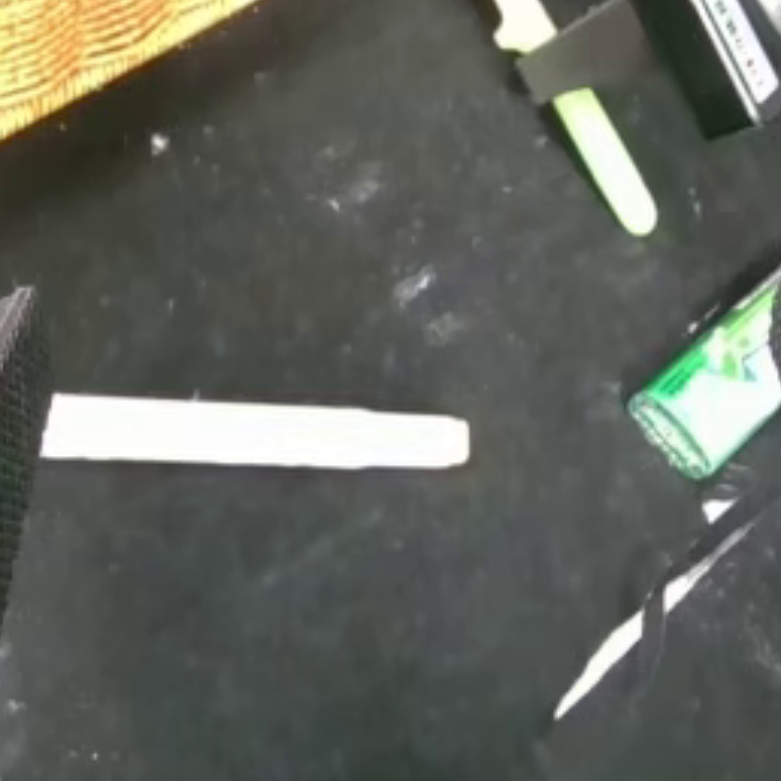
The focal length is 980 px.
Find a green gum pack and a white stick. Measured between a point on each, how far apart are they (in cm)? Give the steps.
Green gum pack: pixel (712, 392), depth ≈ 28.8 cm
White stick: pixel (255, 434), depth ≈ 26.8 cm
Gap in the image plane ≈ 13.3 cm
Depth gap = 28.8 - 26.8 = 2.0 cm
Total distance = √(gap in the image plane² + depth gap²) = √(13.3² + 2.0²) = 13.4 cm
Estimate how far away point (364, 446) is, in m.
0.272
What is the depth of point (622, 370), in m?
0.304
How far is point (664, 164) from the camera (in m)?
0.331
